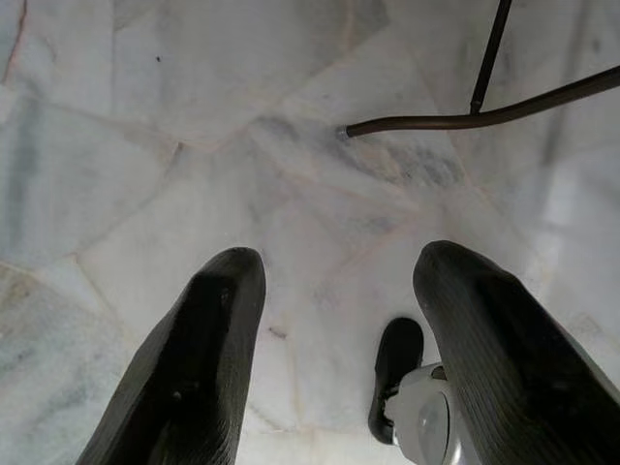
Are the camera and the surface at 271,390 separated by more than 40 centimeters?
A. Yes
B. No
A.
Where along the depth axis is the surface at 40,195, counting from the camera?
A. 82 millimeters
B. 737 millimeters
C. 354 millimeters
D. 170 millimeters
B.
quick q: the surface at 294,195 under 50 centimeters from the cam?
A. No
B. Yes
A.
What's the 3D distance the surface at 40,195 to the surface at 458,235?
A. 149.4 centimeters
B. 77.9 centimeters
B.
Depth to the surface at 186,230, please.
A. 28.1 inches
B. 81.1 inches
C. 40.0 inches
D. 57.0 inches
A.
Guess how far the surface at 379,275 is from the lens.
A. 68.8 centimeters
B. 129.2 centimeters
A.
